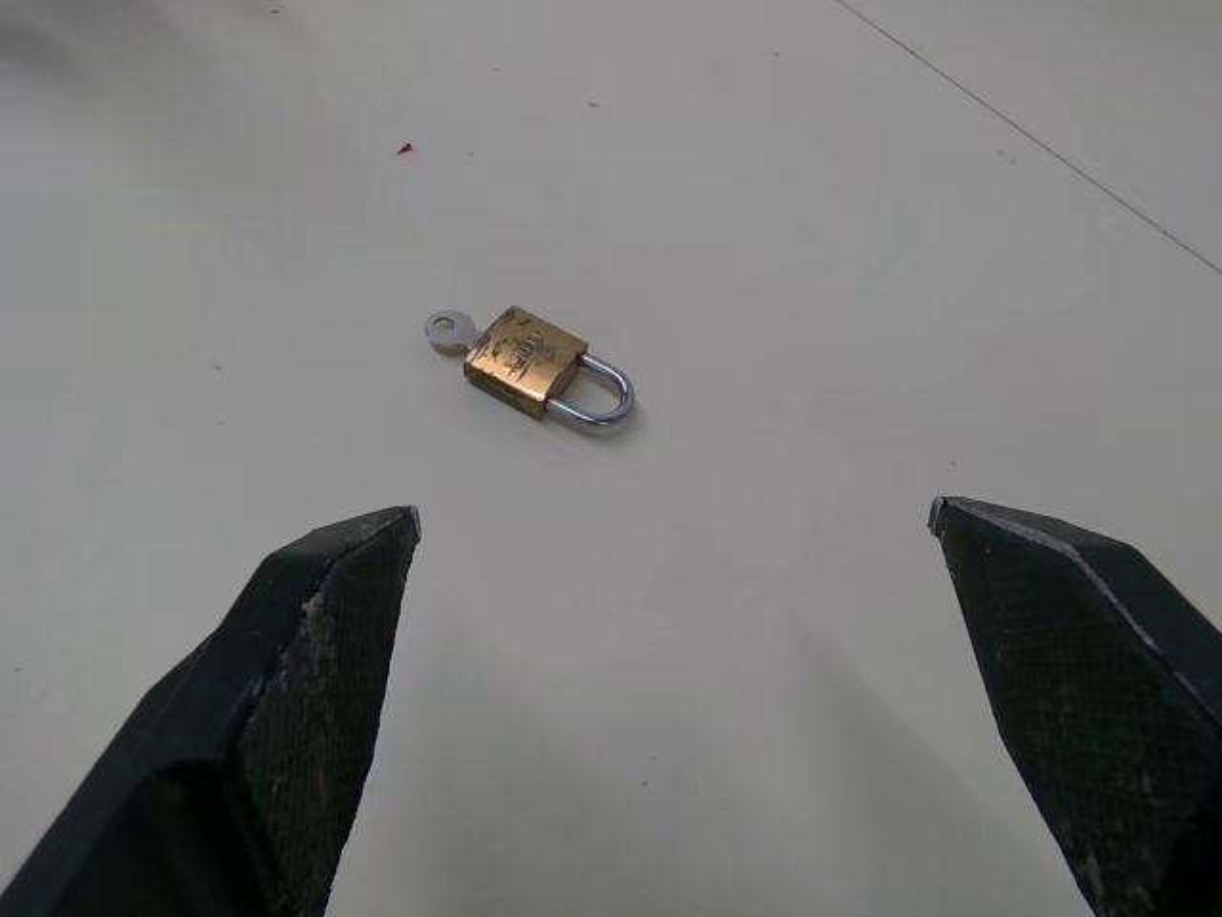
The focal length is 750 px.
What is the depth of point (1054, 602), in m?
0.07
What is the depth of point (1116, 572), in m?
0.07
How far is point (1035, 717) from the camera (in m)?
0.08
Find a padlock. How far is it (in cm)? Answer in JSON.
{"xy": [524, 362], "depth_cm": 19.0}
